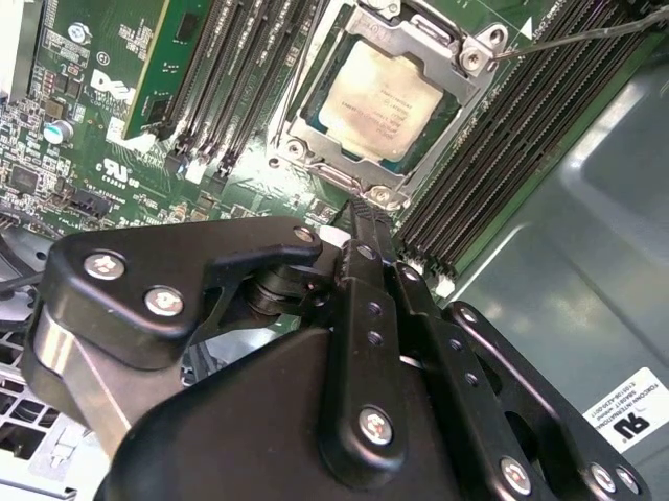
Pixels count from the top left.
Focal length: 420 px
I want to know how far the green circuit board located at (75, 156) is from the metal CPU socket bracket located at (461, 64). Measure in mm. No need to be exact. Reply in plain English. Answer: Close to 179mm.
